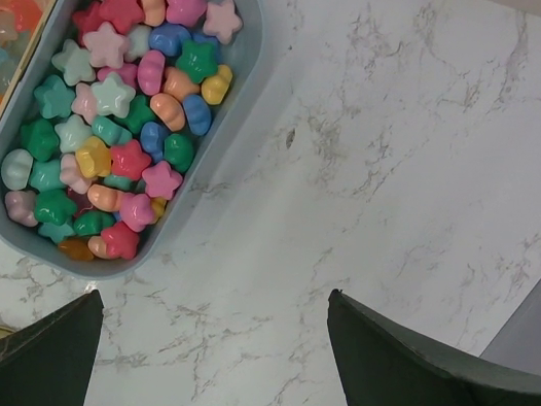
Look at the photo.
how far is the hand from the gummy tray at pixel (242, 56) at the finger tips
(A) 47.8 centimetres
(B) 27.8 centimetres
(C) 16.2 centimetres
(C)
